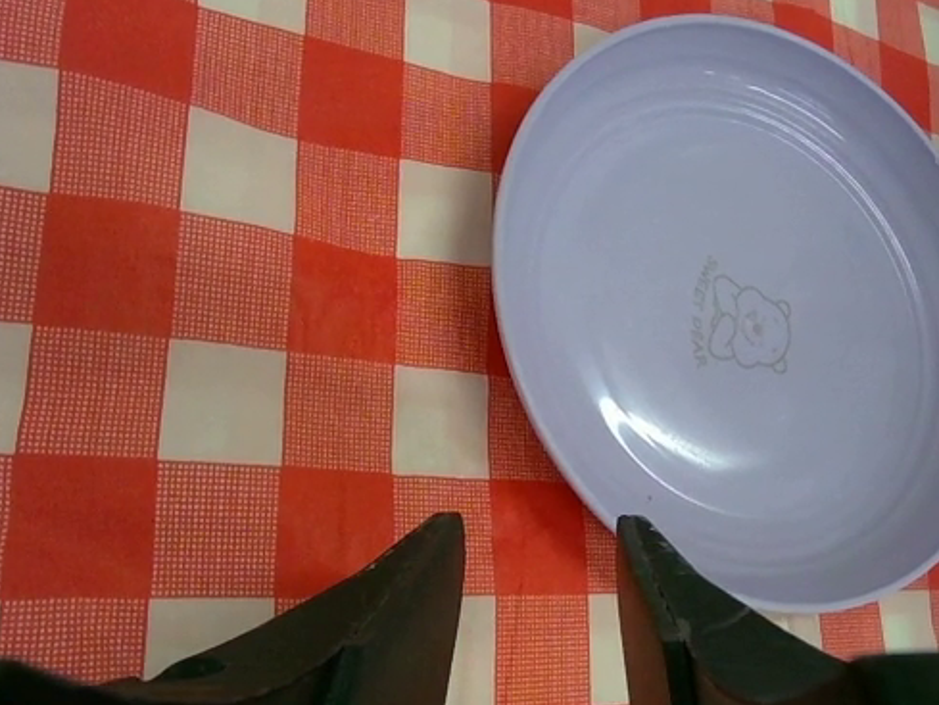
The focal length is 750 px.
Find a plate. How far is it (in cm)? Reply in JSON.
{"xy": [751, 300], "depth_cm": 26.2}
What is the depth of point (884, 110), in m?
0.273
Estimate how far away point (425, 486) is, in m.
0.206
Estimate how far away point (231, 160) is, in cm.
20.0
